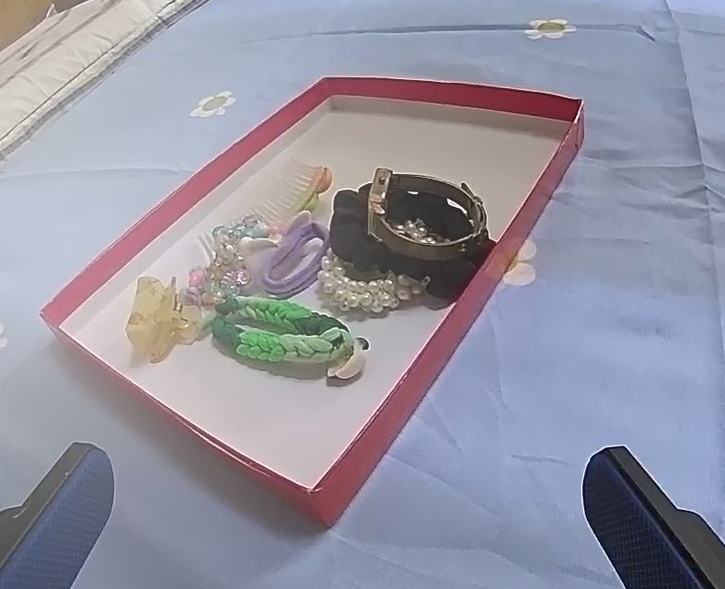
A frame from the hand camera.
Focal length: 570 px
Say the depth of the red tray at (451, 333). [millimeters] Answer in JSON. {"answer_mm": 232}
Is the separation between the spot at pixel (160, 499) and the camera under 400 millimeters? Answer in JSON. {"answer": true}
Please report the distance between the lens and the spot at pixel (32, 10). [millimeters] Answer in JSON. {"answer_mm": 896}
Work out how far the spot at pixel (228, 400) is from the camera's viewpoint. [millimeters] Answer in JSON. {"answer_mm": 251}
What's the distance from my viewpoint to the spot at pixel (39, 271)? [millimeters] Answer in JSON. {"answer_mm": 370}
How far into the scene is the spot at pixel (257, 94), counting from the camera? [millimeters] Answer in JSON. {"answer_mm": 492}
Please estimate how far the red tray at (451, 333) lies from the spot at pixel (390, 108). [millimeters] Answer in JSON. {"answer_mm": 236}
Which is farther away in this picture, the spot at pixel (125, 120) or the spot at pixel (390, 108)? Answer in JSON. {"answer": "spot at pixel (125, 120)"}
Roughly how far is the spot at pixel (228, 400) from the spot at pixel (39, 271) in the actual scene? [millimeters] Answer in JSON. {"answer_mm": 223}
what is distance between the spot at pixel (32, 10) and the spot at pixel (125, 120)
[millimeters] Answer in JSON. {"answer_mm": 676}
